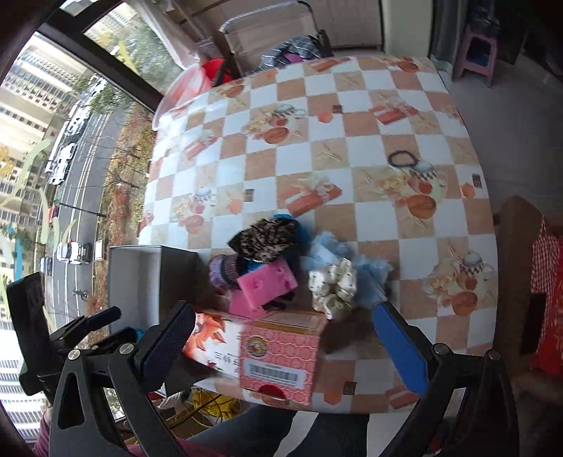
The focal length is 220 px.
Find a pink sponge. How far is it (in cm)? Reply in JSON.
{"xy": [270, 281], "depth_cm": 28.0}
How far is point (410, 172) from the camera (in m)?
0.31
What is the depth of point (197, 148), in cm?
45.9
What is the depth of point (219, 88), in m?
0.46
